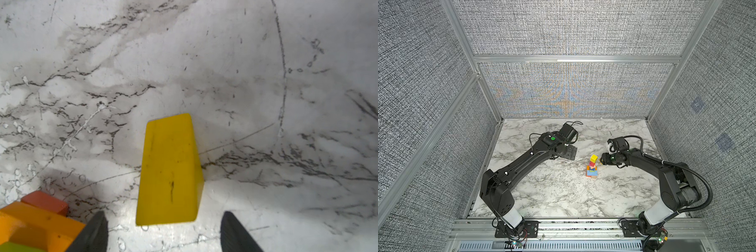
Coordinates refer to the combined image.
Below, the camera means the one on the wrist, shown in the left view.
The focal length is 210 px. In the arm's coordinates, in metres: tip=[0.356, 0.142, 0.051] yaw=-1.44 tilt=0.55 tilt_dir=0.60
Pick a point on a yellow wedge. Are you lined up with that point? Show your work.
Yellow wedge: pixel (171, 171)
Where the gripper would land: (162, 224)
Gap right in the image ≈ 0.000 m
Gap up in the image ≈ 0.019 m
Image right, in the arm's axes = (cos(yaw), sin(yaw)) = (cos(-1.44), sin(-1.44)) = (0.130, -0.991)
Image up, in the arm's axes = (-sin(yaw), cos(yaw)) = (0.991, 0.130)
Move = gap right · image right + gap up · image up = 0.000 · (0.130, -0.991) + 0.019 · (0.991, 0.130) = (0.019, 0.002) m
Goal = tip + move = (0.356, 0.142) + (0.019, 0.002) = (0.375, 0.144) m
Length of the move = √(0.019² + 0.002²) = 0.019 m
Lined up (within 0.02 m)? 0.019 < 0.02, so yes
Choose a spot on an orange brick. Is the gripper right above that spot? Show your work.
Orange brick: pixel (35, 226)
Where the gripper would land: (162, 224)
Gap right in the image ≈ -0.082 m
Gap up in the image ≈ -0.017 m
Image right, in the arm's axes = (cos(yaw), sin(yaw)) = (cos(-1.44), sin(-1.44)) = (0.130, -0.991)
Image up, in the arm's axes = (-sin(yaw), cos(yaw)) = (0.991, 0.130)
Move = gap right · image right + gap up · image up = -0.082 · (0.130, -0.991) + (-0.017) · (0.991, 0.130) = (-0.028, 0.079) m
Goal = tip + move = (0.356, 0.142) + (-0.028, 0.079) = (0.328, 0.221) m
Length of the move = √((-0.028)² + 0.079²) = 0.084 m
Lined up (within 0.02 m)? 0.084 ≥ 0.02, so no
